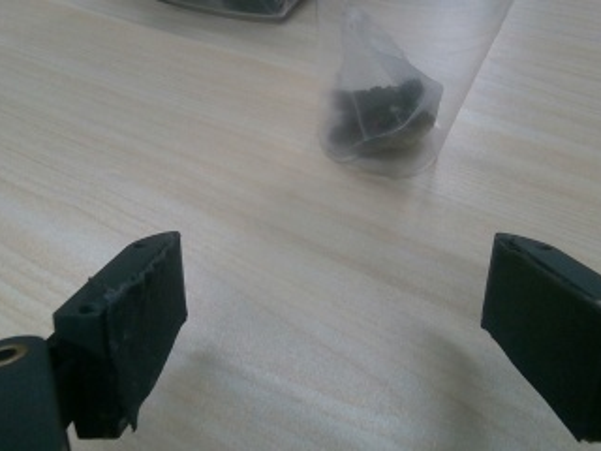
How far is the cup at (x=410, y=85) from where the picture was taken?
4.8 in
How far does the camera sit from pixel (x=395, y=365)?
4.2 in
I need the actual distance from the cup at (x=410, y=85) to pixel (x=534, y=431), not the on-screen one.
3.9 in
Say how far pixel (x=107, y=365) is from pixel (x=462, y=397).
3.3 in
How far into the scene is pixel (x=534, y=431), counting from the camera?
3.9 in
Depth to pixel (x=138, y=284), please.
2.8 in
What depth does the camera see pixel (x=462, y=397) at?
4.1 in
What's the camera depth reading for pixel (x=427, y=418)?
3.9 in
